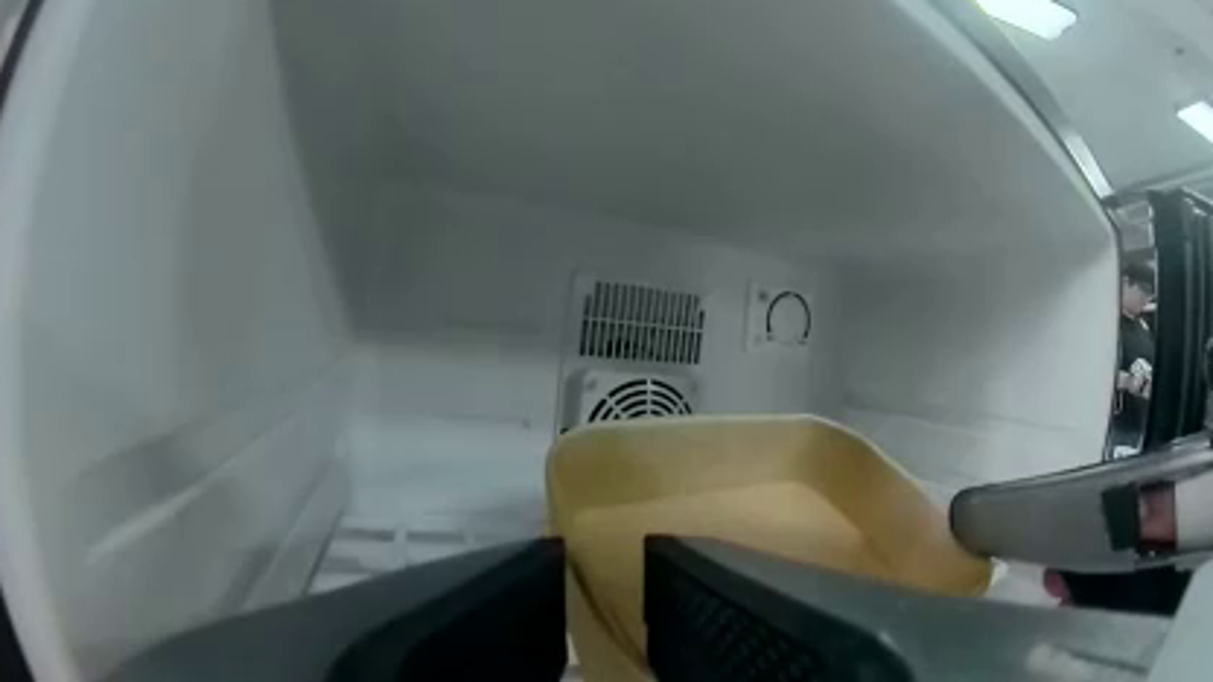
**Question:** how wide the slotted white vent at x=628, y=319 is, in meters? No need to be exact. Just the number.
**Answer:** 0.05

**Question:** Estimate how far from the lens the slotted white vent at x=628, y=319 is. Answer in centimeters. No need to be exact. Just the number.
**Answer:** 28

